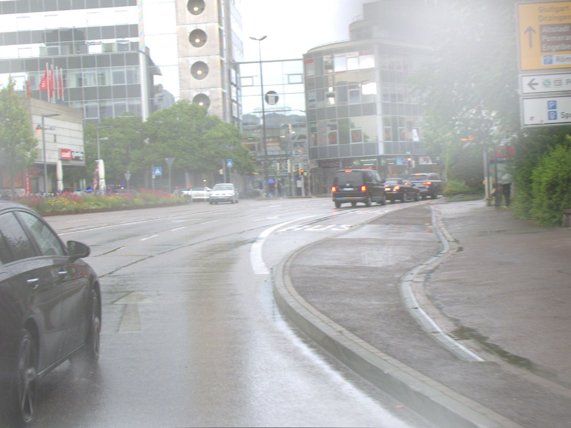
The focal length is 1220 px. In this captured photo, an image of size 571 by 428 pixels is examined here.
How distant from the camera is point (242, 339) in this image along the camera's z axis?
1186 cm

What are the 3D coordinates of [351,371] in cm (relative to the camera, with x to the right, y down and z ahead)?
(52, 124, 969)

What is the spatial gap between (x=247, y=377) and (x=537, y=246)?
13994 mm

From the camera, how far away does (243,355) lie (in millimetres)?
10879

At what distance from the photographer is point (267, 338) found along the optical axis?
11829 mm

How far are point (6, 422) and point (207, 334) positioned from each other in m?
5.34

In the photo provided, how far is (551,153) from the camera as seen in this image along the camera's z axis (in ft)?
116

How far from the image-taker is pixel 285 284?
1598cm

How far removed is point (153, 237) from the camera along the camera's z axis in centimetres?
3375

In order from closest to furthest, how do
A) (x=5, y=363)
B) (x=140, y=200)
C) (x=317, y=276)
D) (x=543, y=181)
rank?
(x=5, y=363)
(x=317, y=276)
(x=543, y=181)
(x=140, y=200)

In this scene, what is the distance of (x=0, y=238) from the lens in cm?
663

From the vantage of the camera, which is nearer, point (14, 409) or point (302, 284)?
point (14, 409)

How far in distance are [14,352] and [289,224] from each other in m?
32.7

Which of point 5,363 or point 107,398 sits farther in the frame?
point 107,398

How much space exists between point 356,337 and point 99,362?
101 inches

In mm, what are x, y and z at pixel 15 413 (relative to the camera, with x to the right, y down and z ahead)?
(-1446, 1063, 6522)

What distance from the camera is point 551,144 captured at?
35121mm

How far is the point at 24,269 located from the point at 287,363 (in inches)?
122

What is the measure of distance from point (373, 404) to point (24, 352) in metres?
2.43

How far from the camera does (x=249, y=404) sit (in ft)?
27.7

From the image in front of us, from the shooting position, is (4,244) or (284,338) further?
(284,338)

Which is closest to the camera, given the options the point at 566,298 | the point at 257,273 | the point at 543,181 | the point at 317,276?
the point at 566,298

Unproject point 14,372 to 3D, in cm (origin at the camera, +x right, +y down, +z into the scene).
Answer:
(-144, 84, 650)
